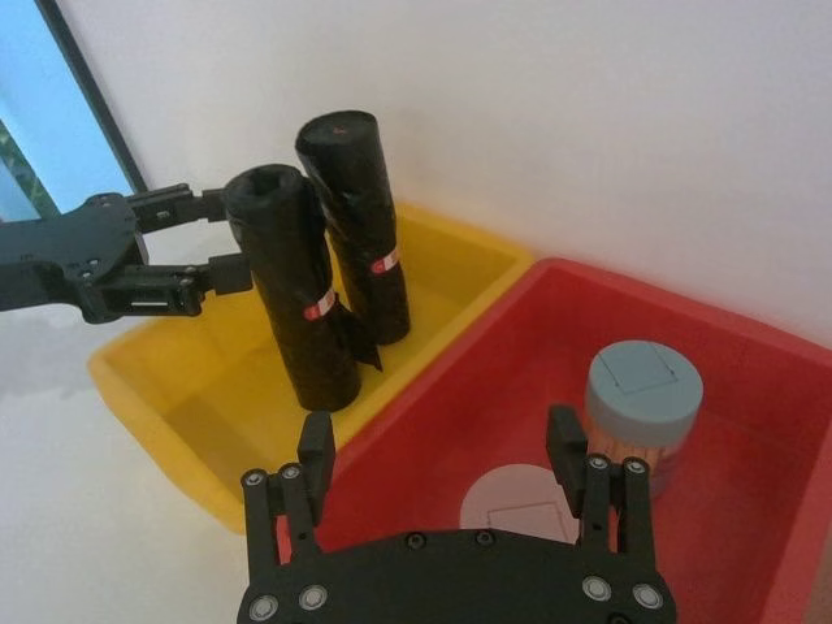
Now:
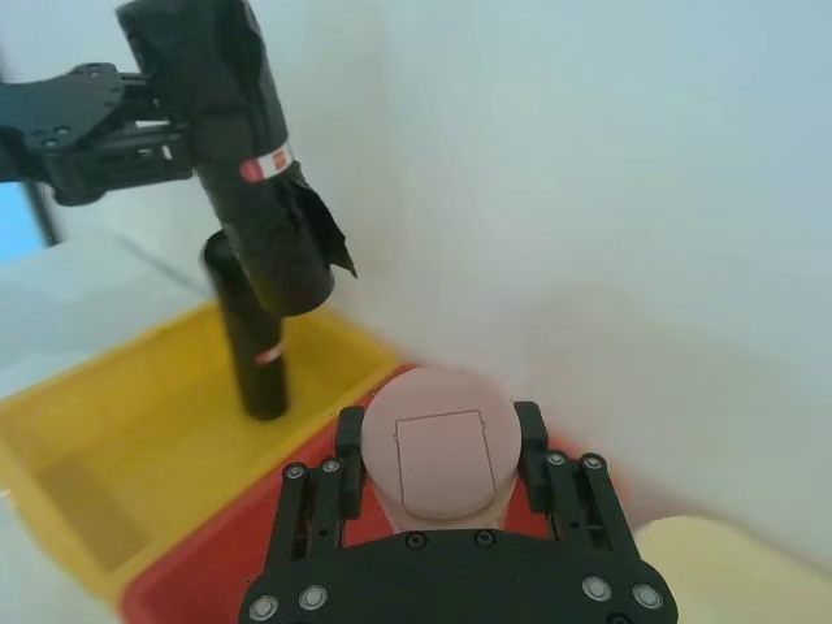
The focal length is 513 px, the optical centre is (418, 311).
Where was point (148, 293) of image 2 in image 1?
hidden
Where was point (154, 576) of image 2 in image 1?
hidden
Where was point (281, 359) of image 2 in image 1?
[399, 268]
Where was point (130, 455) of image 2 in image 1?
[252, 391]
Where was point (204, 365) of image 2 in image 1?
hidden
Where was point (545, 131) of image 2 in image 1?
out of view
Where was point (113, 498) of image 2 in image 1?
[242, 435]
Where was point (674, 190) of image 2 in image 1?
out of view
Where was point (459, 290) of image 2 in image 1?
[607, 148]
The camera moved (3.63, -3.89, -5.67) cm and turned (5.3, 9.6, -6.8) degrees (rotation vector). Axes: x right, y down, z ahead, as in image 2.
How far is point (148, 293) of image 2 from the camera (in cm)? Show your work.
Match in image 1: hidden, so can't triangulate
Estimated depth ≈ 54.2 cm
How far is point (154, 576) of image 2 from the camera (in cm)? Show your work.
Match in image 1: hidden, so can't triangulate
Estimated depth ≈ 25.6 cm
